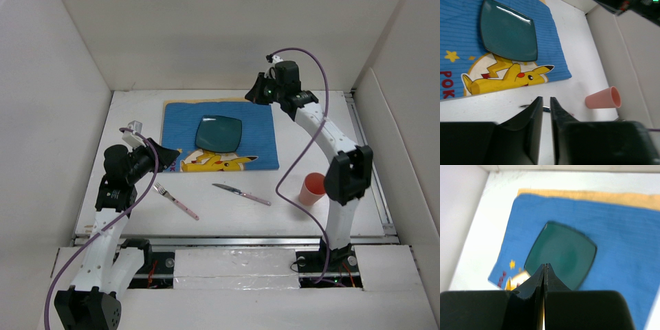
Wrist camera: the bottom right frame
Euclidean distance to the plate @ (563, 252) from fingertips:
23 cm
